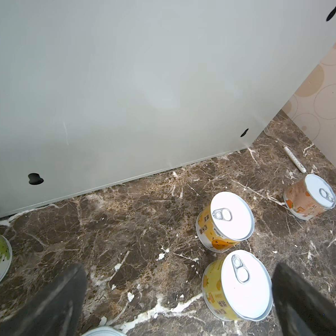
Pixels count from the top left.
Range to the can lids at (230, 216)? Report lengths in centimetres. 28.7
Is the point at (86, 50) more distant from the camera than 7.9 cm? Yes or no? Yes.
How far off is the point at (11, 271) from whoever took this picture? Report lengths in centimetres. 23.7
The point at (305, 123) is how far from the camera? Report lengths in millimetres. 672
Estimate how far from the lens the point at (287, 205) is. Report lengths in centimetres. 41.1
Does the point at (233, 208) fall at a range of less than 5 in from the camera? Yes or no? No.
